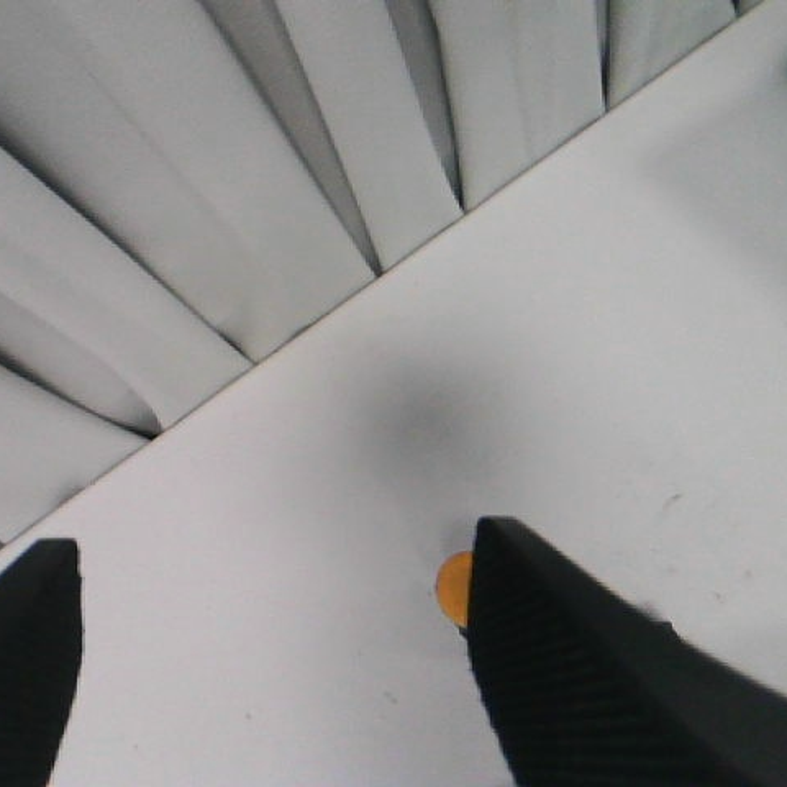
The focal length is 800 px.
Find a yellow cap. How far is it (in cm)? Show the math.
Pixel: (451, 587)
Endpoints: (450, 618), (455, 554)
Span in pixels = √((455 − 450)² + (618 − 554)²) = 64 px
Real span ≈ 3.4 cm
Distance = focal length × real span / span in pixels = 800 × 3.4 / 64 = 42.5 cm
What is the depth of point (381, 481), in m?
0.55
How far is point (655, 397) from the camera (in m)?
0.51
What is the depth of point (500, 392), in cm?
54.6
